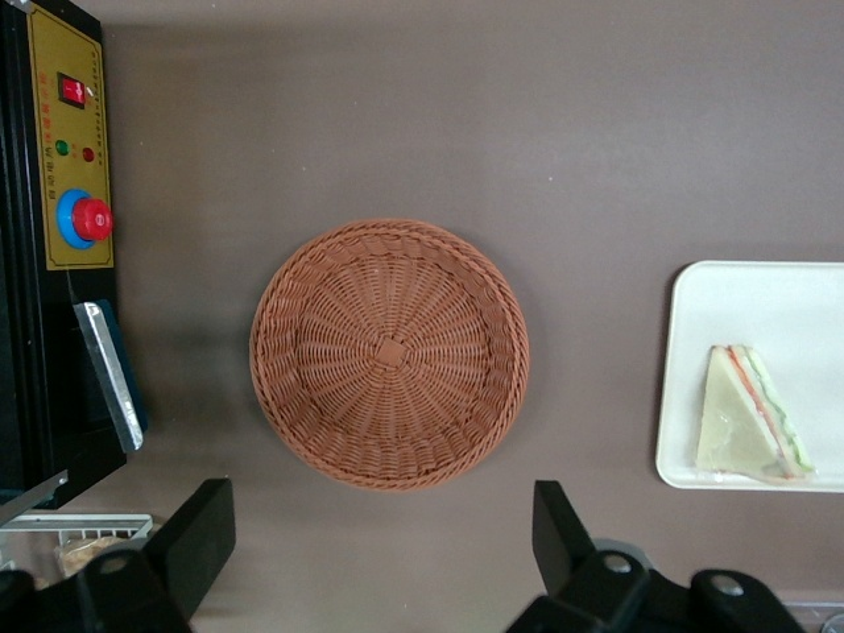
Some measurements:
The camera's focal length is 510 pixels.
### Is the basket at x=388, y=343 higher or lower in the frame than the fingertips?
Higher

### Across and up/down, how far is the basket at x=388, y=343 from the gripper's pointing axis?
27 mm left; 38 mm down

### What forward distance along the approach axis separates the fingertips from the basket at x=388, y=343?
408 mm

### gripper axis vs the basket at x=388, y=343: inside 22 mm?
Nope

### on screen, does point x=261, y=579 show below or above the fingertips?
Below

